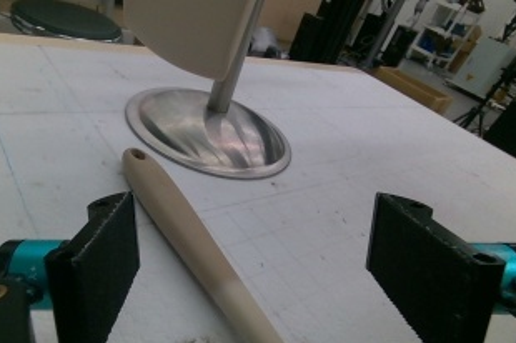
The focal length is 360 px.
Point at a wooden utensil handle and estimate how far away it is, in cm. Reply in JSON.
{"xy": [158, 195], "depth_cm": 20.4}
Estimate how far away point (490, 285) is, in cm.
6.7
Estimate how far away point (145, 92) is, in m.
0.33
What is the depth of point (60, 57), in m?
0.34
